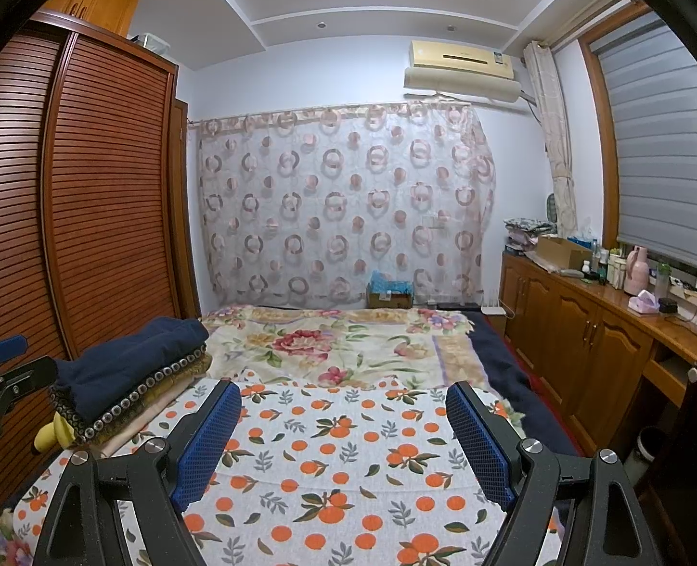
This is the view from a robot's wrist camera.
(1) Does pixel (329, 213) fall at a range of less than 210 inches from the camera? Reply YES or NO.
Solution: YES.
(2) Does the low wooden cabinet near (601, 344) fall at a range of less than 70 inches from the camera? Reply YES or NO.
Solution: YES.
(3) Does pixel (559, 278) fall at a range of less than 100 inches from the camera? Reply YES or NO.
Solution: YES.
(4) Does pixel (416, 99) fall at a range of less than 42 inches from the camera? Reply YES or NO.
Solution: NO.
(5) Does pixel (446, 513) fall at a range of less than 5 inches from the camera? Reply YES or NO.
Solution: NO.
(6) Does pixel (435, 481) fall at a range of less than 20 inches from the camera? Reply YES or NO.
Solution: YES.
